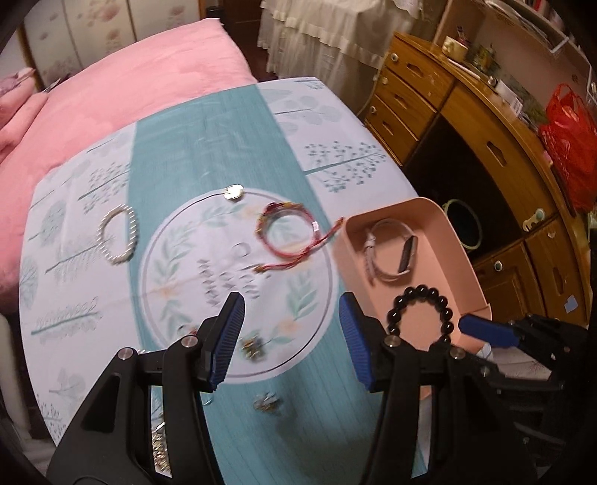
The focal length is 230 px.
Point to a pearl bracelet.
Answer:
(119, 235)

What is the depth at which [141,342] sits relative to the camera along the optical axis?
0.174 metres

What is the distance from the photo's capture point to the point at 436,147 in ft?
2.517

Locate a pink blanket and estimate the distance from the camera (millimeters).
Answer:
[131, 86], 592 millimeters

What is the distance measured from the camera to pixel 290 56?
113.5cm

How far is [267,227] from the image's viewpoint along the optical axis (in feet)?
0.780

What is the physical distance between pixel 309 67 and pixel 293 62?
0.170 meters

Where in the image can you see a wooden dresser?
[496,149]

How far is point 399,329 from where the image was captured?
0.190 metres

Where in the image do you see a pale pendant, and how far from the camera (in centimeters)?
(234, 192), 25.1 centimeters

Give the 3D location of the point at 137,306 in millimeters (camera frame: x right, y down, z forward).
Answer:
(-160, 74, 189)

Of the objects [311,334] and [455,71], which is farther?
[455,71]

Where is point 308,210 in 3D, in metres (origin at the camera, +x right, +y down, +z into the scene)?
(0.018, -0.026, 0.251)

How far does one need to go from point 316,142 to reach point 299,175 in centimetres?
6.7

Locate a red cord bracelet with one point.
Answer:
(287, 231)

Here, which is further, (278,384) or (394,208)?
(394,208)

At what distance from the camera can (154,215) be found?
0.234 meters

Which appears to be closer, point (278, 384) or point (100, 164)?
point (278, 384)

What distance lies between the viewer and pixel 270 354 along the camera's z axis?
185 millimetres

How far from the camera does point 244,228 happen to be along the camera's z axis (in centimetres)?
23.6

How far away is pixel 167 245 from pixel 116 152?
21.8 centimetres

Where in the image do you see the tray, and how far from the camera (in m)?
[373, 231], 0.231 m

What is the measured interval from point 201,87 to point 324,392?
0.768 meters
